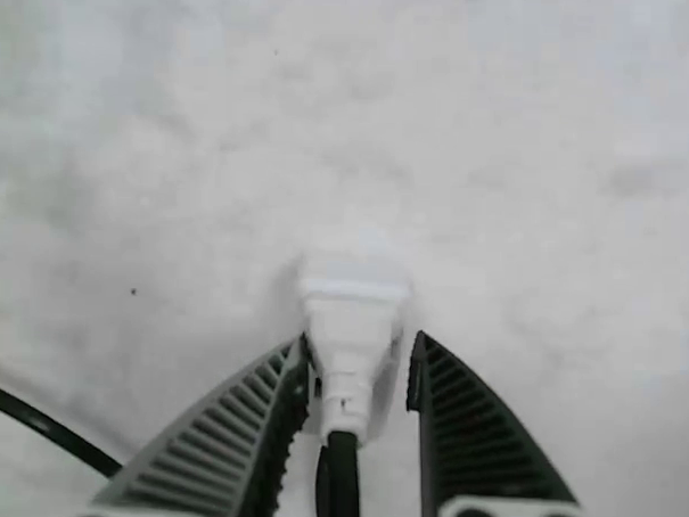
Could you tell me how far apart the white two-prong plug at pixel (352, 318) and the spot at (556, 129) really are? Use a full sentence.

Going straight from the white two-prong plug at pixel (352, 318) to the spot at (556, 129) covers 6.7 centimetres.

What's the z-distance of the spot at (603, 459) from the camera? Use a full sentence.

The range from the camera to the spot at (603, 459) is 17.5 centimetres.

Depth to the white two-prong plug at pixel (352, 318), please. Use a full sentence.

The white two-prong plug at pixel (352, 318) appears at a camera distance of 12.9 centimetres.

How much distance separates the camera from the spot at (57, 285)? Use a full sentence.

Along the camera's viewing axis, the spot at (57, 285) is 15.0 centimetres out.

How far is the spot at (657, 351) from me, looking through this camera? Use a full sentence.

As far as I can tell, the spot at (657, 351) is 15.6 centimetres from the camera.

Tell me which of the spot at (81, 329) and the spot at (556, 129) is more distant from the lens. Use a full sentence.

Depth comparison of the spot at (81, 329) and the spot at (556, 129): the farther is the spot at (81, 329).

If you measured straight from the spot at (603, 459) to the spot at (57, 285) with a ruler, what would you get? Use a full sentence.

The Euclidean distance from the spot at (603, 459) to the spot at (57, 285) measures 18.1 centimetres.

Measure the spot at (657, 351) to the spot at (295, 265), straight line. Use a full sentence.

In the real scene, the spot at (657, 351) and the spot at (295, 265) are separated by 10.9 centimetres, point to point.

